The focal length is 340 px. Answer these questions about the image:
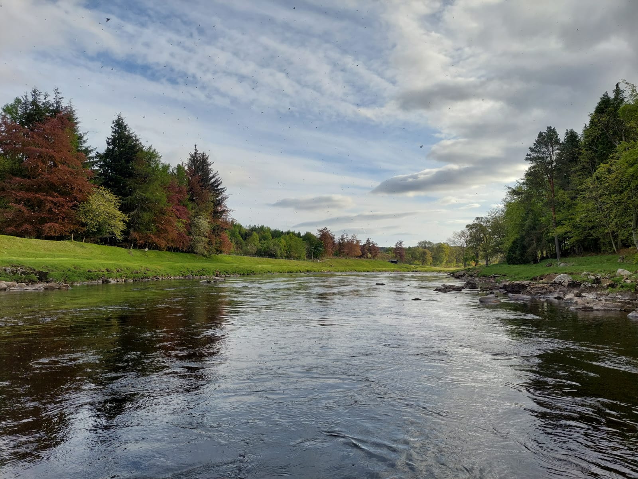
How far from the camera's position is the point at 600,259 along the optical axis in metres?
36.1

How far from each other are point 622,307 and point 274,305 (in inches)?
732

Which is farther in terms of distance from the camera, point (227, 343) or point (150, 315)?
point (150, 315)

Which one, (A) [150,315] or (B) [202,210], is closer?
(A) [150,315]

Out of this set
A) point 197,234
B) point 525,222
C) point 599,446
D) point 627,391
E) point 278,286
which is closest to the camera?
point 599,446

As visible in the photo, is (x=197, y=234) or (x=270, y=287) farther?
(x=197, y=234)

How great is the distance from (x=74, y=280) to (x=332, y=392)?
104 feet

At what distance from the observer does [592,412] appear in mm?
5562

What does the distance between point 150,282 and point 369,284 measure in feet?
83.9

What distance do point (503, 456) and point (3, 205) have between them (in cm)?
5885

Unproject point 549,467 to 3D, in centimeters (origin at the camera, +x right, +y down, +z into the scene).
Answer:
(278, 274, 407)

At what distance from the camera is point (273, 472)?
3846 millimetres

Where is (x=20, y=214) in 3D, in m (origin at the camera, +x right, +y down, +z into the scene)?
(-36.24, -3.08, 41.03)

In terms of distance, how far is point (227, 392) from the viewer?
6.27m

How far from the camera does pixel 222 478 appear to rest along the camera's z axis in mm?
3707

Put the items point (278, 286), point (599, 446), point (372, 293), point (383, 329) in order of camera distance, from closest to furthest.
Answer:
point (599, 446)
point (383, 329)
point (372, 293)
point (278, 286)

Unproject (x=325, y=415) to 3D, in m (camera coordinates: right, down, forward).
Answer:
(0.10, 2.80, 5.38)

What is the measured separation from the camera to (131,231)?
181 feet

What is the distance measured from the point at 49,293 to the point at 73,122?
40.5 meters

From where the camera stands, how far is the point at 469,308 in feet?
63.8

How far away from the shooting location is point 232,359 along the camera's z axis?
856 cm

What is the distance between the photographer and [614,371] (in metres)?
7.61

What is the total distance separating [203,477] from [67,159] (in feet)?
179
